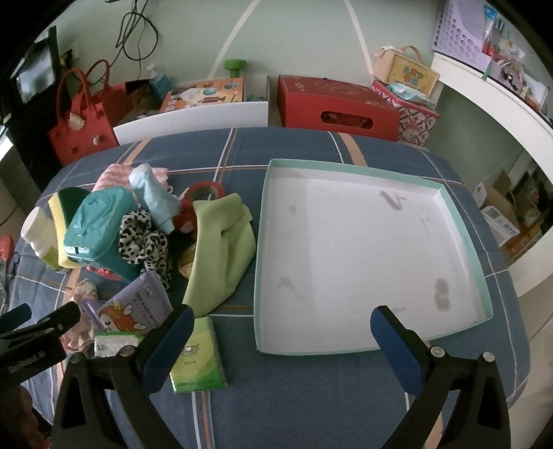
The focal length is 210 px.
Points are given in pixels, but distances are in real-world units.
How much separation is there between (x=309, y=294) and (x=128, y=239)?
17.4 cm

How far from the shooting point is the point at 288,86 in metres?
0.449

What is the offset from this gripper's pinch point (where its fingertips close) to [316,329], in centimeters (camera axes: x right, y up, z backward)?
(3.2, -4.3, -5.4)

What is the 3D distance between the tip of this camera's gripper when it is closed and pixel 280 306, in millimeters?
68

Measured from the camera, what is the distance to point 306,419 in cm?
13.6

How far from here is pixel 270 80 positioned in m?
0.569

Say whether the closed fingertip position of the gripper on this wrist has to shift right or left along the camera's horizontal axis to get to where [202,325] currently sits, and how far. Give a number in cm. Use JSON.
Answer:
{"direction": "left", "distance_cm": 6.7}

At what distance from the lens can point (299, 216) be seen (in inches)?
9.92

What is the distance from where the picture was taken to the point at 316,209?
259 mm

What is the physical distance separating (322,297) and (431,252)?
0.171 metres

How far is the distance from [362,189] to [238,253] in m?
0.200

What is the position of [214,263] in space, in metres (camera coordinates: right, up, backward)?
(-0.055, -0.016, -0.172)

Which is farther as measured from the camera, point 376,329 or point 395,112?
point 395,112

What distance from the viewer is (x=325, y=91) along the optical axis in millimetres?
449

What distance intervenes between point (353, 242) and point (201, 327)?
0.184 meters

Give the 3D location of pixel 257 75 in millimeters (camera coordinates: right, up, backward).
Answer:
(-77, 566, -549)

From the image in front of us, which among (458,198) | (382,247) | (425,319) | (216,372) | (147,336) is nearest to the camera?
(147,336)

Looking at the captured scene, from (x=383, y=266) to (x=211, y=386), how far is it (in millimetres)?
211

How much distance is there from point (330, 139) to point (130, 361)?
0.430m

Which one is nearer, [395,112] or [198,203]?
[198,203]

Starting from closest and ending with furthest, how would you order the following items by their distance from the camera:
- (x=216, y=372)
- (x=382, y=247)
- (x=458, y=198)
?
(x=216, y=372)
(x=382, y=247)
(x=458, y=198)

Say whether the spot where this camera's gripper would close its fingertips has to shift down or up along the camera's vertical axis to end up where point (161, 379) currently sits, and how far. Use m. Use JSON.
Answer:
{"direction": "down", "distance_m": 0.019}

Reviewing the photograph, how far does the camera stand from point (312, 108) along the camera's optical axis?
43.8cm

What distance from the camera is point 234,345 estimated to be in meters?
0.172

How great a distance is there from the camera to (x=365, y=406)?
0.141m

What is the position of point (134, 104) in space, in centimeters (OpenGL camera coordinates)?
(-44.1, 42.2, -42.7)
